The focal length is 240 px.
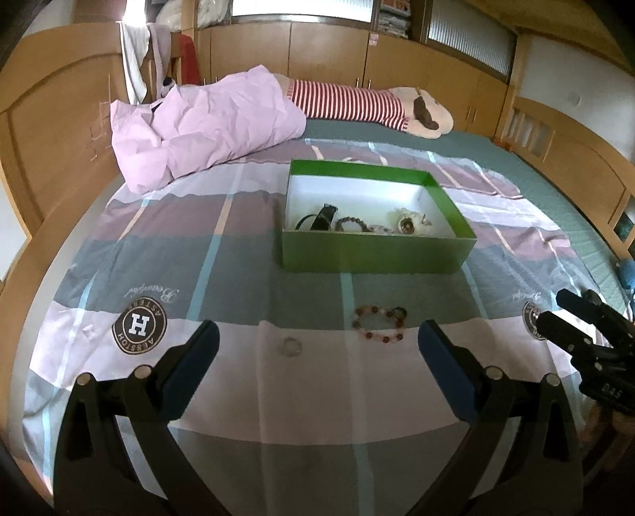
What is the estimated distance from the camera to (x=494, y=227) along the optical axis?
454mm

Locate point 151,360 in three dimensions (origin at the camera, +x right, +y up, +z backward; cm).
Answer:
(-18.6, -12.1, -20.7)

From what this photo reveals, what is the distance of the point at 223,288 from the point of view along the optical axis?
0.294 meters

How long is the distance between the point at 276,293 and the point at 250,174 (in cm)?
32.7

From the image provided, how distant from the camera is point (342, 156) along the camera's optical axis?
61.0 cm

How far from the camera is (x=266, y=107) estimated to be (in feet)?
1.874

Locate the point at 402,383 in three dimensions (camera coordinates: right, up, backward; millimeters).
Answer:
(91, -141, -223)

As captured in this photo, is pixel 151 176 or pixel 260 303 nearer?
pixel 260 303

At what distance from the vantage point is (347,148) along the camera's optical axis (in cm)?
66.2

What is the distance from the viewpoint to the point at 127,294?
26.1cm

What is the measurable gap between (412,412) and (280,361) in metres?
0.150

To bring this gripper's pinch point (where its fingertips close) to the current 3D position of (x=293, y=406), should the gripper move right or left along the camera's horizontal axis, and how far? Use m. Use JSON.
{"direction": "left", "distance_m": 0.023}

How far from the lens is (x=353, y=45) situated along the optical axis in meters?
0.864

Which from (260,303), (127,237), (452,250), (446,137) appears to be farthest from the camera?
(446,137)

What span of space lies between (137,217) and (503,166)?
134.3 centimetres

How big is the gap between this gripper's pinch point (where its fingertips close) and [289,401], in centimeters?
13.5

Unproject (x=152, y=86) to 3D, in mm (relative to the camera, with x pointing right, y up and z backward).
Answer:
(-539, 541, -519)

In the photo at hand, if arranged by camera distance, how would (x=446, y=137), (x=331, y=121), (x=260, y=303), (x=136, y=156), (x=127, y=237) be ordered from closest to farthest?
(x=260, y=303), (x=127, y=237), (x=136, y=156), (x=331, y=121), (x=446, y=137)

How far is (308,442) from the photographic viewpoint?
0.175 m

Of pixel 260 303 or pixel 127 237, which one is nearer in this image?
pixel 260 303

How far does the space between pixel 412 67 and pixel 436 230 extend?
114.0 centimetres

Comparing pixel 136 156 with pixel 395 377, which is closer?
pixel 395 377

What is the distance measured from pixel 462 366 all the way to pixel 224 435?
21.6cm

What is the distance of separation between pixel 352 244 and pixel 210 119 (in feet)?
1.547

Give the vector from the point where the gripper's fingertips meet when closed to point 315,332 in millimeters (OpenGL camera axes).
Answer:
(-2, -55, -133)

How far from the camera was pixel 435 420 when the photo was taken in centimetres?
19.0

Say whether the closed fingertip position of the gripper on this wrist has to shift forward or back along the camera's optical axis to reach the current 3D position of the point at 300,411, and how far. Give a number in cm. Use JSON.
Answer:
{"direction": "forward", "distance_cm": 6.8}
